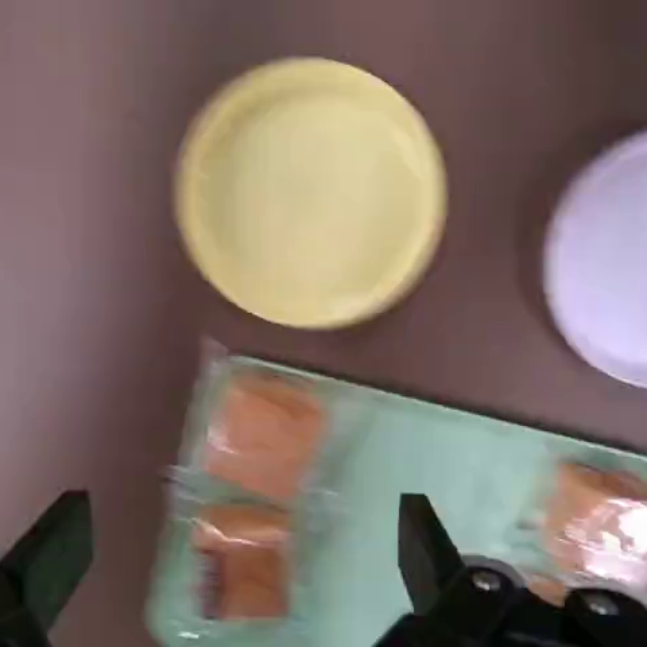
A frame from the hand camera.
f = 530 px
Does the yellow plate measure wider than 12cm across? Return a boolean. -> True
